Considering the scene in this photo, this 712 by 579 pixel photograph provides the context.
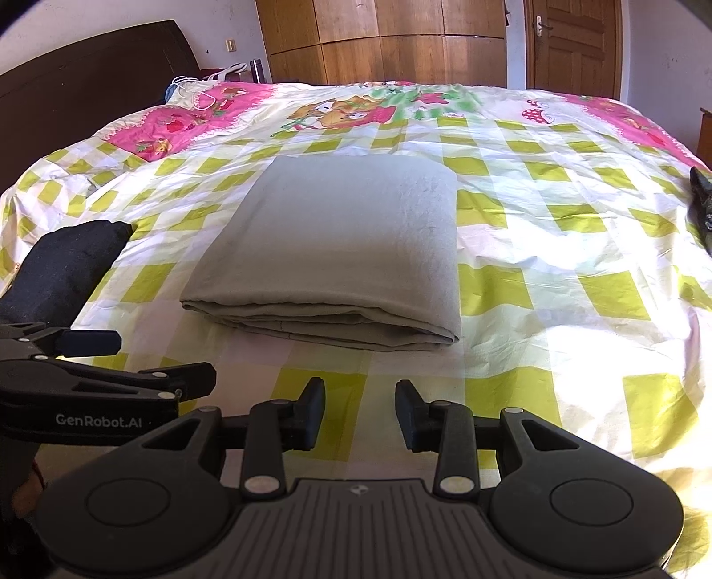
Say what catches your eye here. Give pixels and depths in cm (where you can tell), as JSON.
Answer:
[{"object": "door", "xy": [571, 45]}, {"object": "bedspread", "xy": [556, 276], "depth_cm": 22.7}, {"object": "dark garment", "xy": [66, 271]}]

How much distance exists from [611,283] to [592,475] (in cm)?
23.5

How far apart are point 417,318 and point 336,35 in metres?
2.365

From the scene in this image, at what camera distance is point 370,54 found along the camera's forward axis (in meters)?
1.727

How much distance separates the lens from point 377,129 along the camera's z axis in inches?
20.85

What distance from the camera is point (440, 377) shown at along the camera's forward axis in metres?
0.178

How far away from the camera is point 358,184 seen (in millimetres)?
288

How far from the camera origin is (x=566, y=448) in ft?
0.214

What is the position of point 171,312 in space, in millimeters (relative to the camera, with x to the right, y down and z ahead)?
(-160, 2, 251)

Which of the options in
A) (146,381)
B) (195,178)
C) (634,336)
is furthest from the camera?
(195,178)

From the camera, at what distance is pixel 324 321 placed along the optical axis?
20.2 centimetres

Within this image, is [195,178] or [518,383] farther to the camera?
[195,178]

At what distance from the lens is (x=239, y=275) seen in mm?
214

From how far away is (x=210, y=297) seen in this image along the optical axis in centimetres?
20.4

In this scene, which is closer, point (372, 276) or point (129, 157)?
point (372, 276)

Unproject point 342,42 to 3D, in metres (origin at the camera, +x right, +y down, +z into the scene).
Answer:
(-0.107, -1.784, 1.690)

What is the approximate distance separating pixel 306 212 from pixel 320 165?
3.22 inches

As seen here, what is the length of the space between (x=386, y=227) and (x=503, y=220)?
0.124m
